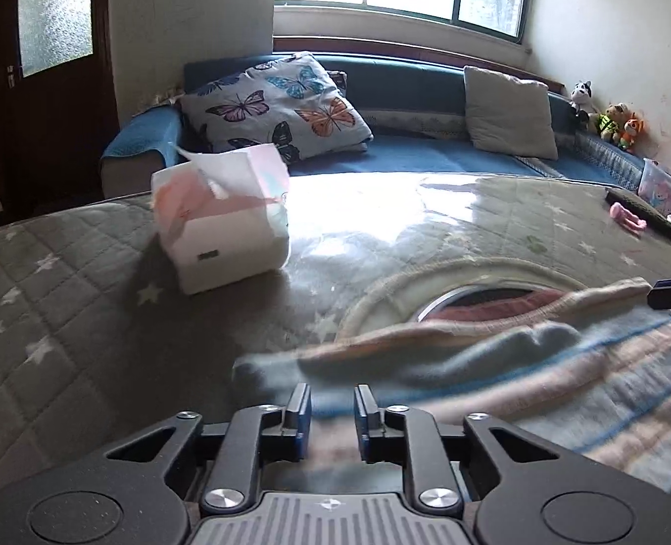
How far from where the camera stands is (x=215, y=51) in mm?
1447

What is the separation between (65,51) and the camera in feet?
4.43

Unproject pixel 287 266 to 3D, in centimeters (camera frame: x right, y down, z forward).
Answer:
(-3.8, -0.5, 29.3)

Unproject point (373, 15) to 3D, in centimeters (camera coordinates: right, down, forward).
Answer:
(25.2, -172.6, 200.1)

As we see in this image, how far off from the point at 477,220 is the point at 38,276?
0.45m

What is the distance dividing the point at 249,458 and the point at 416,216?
336 mm

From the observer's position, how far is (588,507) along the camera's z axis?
4.4 cm

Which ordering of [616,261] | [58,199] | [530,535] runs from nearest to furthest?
[530,535]
[616,261]
[58,199]

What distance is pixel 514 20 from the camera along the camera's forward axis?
89.28 inches

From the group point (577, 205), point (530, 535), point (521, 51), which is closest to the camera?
point (530, 535)

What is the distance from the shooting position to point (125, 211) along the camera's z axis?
0.36m

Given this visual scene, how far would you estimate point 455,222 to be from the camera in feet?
1.22

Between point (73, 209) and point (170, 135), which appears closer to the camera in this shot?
point (73, 209)

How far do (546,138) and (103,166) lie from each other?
2.14 m

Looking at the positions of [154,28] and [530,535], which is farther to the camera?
[154,28]

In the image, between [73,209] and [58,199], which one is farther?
[58,199]

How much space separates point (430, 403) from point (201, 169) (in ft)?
0.73

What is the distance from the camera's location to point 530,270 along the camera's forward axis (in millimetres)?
316

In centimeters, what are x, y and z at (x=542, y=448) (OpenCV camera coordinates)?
(5.0, 4.1, 7.0)

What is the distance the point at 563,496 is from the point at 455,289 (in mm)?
245

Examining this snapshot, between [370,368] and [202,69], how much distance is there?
1.65 m

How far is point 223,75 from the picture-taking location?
139.8 centimetres

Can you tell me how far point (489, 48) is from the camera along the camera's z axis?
2289 millimetres
